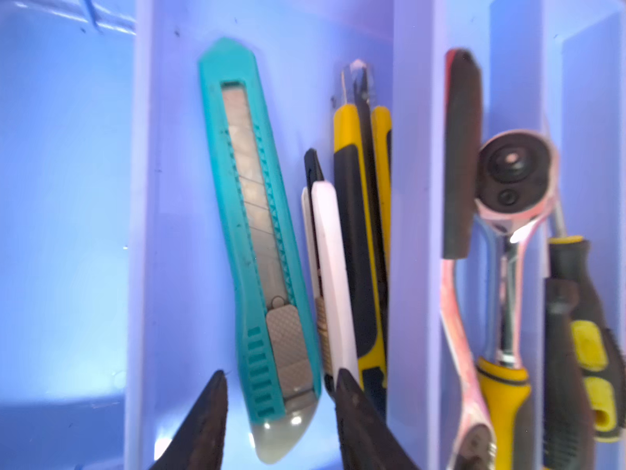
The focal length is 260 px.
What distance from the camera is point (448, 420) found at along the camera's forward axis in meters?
0.099

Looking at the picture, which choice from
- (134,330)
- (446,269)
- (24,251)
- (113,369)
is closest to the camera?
(134,330)

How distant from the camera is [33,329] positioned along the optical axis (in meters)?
0.127

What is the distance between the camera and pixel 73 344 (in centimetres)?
13.6

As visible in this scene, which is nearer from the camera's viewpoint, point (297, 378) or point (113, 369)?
point (297, 378)

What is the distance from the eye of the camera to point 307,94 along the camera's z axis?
122mm

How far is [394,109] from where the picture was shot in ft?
0.335

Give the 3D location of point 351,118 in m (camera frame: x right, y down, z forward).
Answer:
(0.017, -0.050, 0.125)

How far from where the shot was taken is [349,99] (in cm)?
12.9

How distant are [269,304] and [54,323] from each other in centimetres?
13.5

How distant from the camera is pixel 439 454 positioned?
0.317 feet

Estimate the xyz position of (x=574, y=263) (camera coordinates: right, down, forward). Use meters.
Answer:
(0.114, 0.012, 0.134)

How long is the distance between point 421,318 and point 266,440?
72mm

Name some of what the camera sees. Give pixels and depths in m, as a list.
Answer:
- ratchet [514,171]: 0.109 m
- teal utility knife [254,228]: 0.103 m

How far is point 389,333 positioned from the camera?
0.336 feet

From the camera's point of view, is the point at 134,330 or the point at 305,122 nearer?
the point at 134,330

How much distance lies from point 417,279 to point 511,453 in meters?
0.076

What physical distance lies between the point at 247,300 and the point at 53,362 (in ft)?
0.440
